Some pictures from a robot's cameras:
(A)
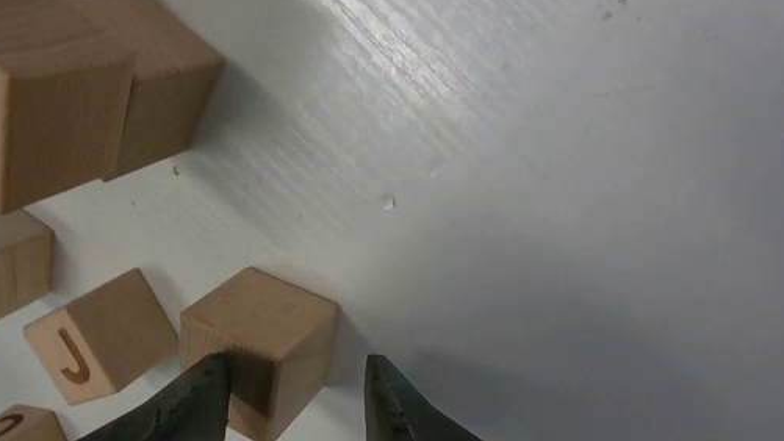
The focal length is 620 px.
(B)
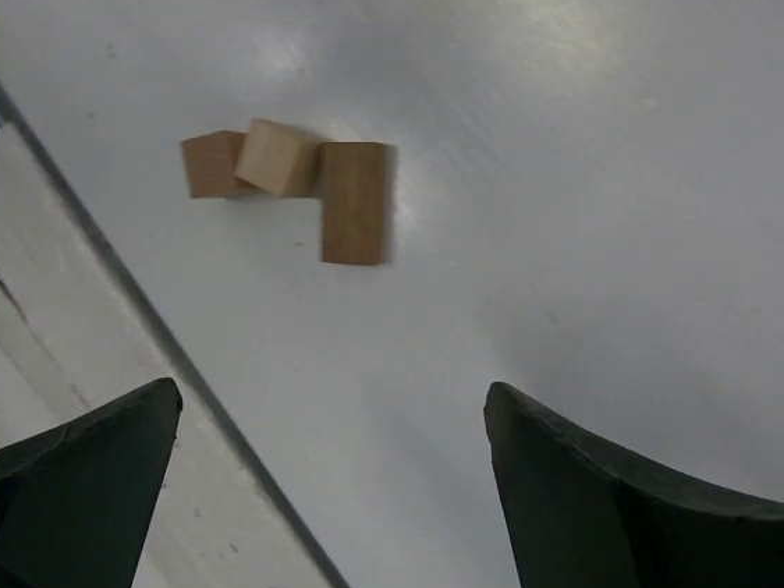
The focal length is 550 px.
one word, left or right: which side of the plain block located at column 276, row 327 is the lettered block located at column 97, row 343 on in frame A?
left

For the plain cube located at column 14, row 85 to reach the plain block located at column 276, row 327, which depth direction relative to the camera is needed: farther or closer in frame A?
farther

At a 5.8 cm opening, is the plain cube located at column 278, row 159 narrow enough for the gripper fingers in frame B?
yes

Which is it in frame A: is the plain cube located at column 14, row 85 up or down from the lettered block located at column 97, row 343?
up

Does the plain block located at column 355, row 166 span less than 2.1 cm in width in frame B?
no

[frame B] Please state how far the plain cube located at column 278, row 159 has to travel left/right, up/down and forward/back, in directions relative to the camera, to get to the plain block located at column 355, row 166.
3.7 cm to the right, 0.3 cm down and 0.1 cm forward

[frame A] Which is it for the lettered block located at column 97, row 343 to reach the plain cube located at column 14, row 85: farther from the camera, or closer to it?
closer

